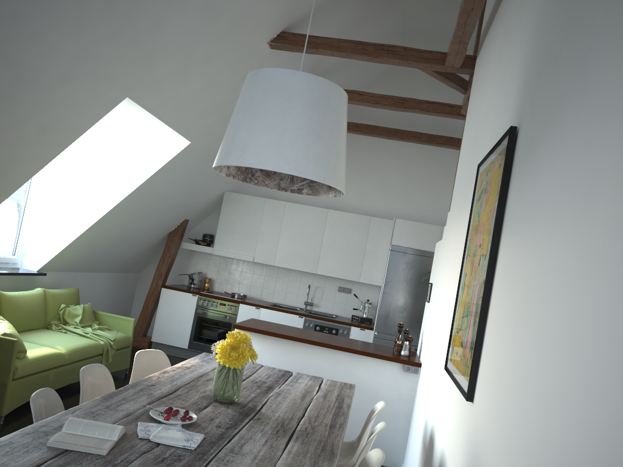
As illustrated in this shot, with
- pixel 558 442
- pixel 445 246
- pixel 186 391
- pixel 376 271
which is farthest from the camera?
pixel 376 271

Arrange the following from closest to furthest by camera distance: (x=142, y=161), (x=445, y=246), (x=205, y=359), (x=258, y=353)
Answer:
(x=205, y=359) < (x=445, y=246) < (x=258, y=353) < (x=142, y=161)

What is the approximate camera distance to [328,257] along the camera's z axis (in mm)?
7380

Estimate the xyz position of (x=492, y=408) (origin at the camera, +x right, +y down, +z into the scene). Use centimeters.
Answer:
(64, 62, 190)

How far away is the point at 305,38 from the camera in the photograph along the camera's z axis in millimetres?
4920

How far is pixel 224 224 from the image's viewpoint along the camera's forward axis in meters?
7.61

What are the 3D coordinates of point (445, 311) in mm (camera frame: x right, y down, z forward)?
(905, 528, 3641)

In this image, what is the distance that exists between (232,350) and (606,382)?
6.48 feet

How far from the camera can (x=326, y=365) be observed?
473 cm

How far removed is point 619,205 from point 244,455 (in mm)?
1625

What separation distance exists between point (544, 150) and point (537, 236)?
32cm

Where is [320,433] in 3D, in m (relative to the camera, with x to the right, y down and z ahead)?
(0.04, 0.95, 2.56)

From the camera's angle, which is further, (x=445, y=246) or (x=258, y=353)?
(x=258, y=353)

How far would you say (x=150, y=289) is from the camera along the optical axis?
7.50 meters

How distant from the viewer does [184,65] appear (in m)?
4.39

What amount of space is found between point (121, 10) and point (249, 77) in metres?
1.32

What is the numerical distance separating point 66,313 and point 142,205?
1.41 meters

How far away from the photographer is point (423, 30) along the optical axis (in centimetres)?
687

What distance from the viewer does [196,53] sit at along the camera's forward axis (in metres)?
4.35

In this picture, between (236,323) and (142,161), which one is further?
(142,161)

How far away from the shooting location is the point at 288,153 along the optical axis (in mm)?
2485

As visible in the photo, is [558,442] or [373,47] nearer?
[558,442]

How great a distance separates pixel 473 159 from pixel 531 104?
151cm
